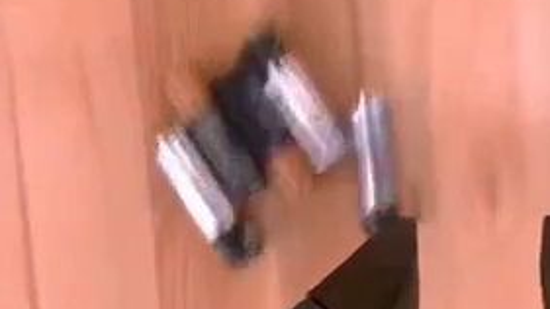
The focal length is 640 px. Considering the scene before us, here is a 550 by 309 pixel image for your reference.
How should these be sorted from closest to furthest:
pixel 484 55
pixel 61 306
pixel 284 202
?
pixel 484 55 → pixel 284 202 → pixel 61 306

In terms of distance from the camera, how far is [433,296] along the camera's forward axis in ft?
0.720

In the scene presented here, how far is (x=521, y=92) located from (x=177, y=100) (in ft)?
0.384

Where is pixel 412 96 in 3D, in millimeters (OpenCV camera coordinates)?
(47, -20, 214)

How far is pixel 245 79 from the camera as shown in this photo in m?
0.212

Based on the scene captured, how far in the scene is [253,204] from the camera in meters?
0.228

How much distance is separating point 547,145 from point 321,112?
0.078 meters

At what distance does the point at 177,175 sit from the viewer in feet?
0.721

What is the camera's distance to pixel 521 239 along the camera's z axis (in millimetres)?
211

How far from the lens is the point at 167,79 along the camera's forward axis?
230mm

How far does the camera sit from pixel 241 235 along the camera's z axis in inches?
8.57

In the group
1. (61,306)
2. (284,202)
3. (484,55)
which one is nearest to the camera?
(484,55)

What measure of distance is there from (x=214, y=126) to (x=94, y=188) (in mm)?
54

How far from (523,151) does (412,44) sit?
0.054 meters

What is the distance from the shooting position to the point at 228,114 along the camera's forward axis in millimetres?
216

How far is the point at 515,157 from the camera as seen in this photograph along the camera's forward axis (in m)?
0.208

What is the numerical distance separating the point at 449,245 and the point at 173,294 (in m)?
0.100

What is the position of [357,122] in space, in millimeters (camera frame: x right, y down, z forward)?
(28, -11, 208)

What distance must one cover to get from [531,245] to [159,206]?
13.2cm

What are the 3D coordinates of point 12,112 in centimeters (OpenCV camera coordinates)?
(-8.8, -1.5, 24.4)

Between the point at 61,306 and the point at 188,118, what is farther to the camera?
the point at 61,306

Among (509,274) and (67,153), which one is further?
(67,153)

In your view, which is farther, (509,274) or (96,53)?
(96,53)
